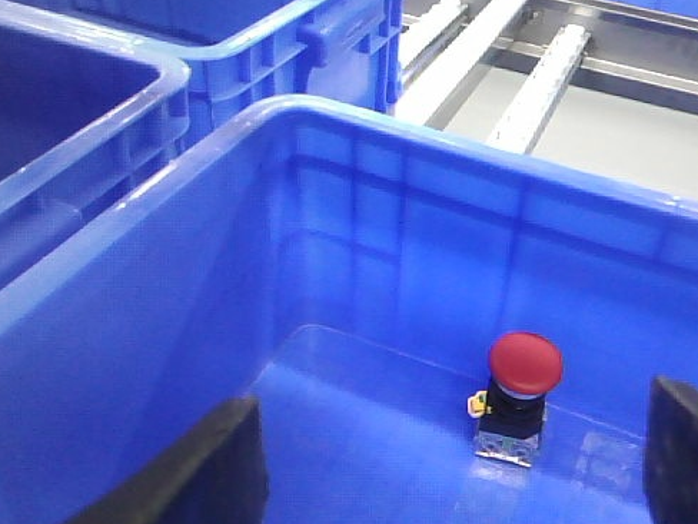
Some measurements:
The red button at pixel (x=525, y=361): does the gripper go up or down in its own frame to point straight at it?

It's down in the gripper's frame.

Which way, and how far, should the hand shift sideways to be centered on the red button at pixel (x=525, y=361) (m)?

Approximately 0.040 m to the right.

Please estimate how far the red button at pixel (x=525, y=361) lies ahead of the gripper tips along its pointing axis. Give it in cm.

Around 20.6 cm to go.

